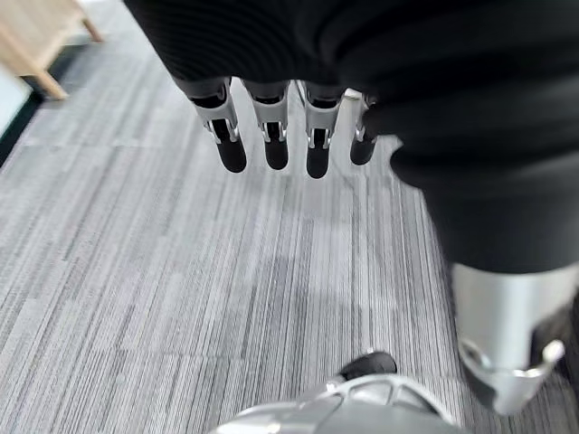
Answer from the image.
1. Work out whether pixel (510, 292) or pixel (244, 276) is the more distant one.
Pixel (244, 276).
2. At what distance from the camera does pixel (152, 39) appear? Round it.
7 centimetres.
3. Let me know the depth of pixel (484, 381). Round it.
9 centimetres.
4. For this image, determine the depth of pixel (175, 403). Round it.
55 centimetres.
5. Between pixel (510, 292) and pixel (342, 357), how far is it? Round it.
56 centimetres.
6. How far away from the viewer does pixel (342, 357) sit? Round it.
57 centimetres.
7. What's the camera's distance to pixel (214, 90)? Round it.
11 centimetres.
